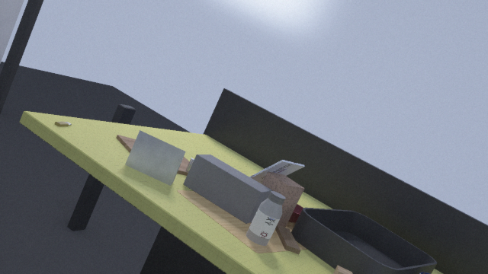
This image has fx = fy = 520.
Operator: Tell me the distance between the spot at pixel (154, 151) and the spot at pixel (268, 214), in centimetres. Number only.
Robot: 27.1
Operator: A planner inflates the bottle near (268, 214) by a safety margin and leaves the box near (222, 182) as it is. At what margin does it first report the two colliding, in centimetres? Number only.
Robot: 4.1
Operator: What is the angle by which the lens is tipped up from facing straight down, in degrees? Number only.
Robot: 81
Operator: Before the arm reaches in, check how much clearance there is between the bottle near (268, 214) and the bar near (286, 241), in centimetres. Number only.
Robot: 3.9
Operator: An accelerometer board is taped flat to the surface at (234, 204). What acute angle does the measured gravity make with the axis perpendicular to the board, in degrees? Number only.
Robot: 90
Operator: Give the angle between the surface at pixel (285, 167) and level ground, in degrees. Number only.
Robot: 50
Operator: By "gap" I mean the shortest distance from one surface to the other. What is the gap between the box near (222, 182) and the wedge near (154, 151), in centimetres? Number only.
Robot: 2.4
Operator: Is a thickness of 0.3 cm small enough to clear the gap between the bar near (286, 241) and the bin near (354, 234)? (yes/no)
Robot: yes
